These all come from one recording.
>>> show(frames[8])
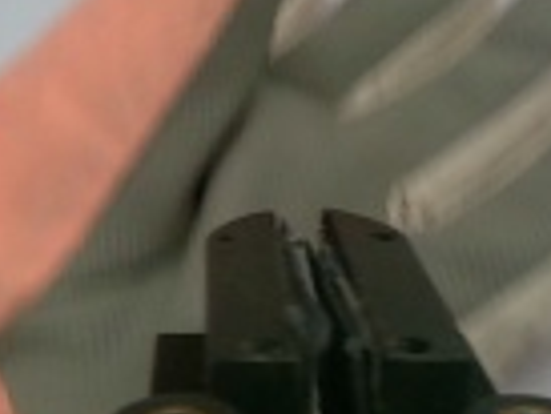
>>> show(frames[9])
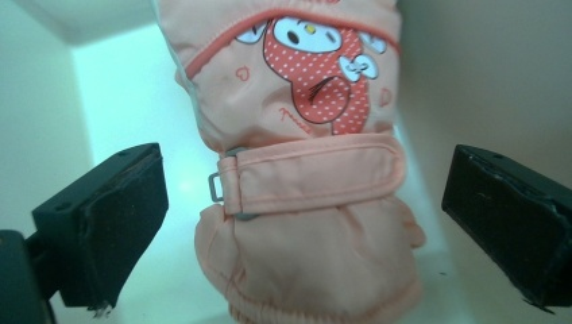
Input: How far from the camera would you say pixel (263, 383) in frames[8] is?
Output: 0.077 m
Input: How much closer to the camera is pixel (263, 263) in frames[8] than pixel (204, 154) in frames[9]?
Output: 0.097 m
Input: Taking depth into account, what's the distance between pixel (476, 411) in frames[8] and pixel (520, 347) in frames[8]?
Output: 0.094 m
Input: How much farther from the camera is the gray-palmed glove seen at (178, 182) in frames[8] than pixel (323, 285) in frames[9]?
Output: 0.088 m
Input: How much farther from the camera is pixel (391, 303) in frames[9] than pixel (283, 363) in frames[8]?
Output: 0.026 m
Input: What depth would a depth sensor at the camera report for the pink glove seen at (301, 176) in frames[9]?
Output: 0.096 m
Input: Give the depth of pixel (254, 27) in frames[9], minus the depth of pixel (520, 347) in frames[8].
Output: -0.064 m
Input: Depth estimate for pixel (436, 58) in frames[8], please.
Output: 0.198 m
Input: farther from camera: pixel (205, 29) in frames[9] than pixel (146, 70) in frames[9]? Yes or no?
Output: no
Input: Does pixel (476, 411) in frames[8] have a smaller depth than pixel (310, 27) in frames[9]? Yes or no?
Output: yes
